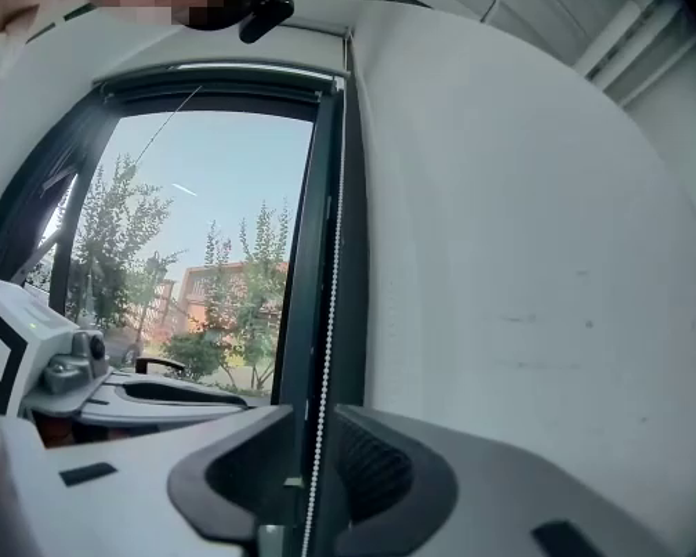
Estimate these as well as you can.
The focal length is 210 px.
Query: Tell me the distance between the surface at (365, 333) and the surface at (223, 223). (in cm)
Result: 41.3 centimeters
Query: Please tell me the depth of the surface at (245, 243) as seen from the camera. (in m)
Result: 0.433 meters
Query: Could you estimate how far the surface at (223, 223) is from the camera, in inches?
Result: 16.6 inches
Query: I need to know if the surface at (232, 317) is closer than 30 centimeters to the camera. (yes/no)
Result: no
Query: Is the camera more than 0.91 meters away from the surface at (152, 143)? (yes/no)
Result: no
